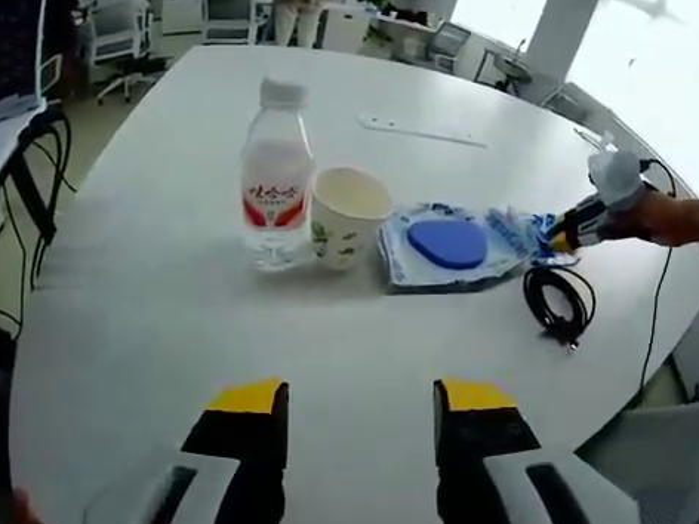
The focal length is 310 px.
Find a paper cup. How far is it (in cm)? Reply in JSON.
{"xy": [338, 193], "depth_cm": 29.1}
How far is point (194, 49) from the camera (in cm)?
74.4
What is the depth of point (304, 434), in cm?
19.7
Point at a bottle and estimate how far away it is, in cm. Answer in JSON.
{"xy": [274, 156], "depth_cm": 19.9}
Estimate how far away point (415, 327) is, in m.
0.282
